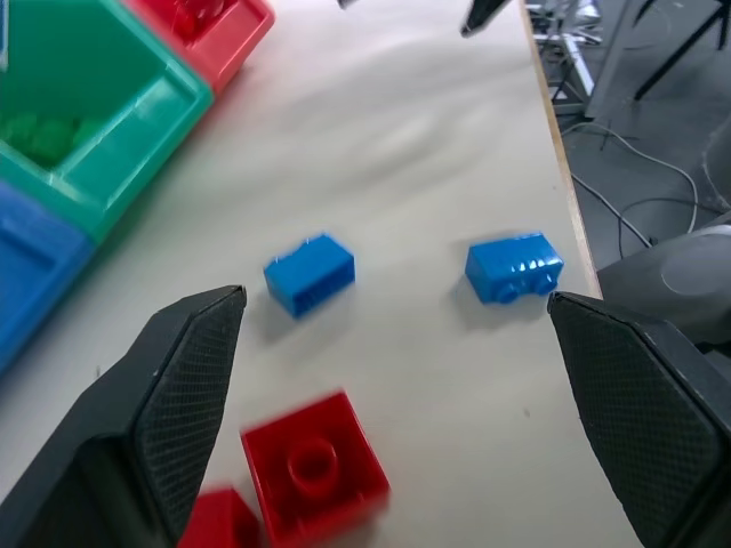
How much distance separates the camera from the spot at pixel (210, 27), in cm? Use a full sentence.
Seen from the camera, the spot at pixel (210, 27) lies at a depth of 29.1 centimeters.
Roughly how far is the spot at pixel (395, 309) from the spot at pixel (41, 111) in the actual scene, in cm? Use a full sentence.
A straight line from the spot at pixel (395, 309) to the spot at pixel (41, 111) would be 25.0 centimeters long.
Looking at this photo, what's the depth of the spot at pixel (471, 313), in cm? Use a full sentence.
Looking through the camera, the spot at pixel (471, 313) is about 18.0 centimeters away.
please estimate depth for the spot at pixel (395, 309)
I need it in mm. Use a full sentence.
The spot at pixel (395, 309) lies at roughly 183 millimeters from the camera.
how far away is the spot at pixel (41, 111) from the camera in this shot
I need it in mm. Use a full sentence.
The depth of the spot at pixel (41, 111) is 267 millimeters.
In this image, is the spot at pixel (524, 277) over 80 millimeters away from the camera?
yes
